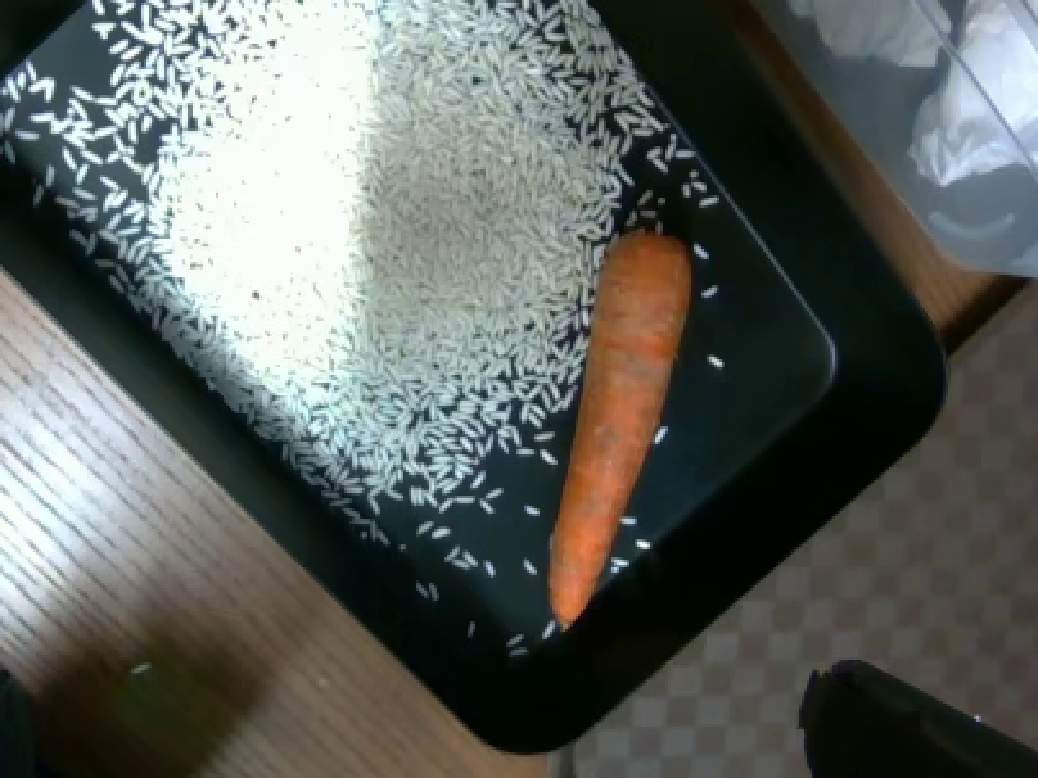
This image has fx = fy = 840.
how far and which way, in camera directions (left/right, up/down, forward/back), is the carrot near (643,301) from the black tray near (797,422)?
Left: 6.6 centimeters, up: 3.6 centimeters and back: 4.3 centimeters
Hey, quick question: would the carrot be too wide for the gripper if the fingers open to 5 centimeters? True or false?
False
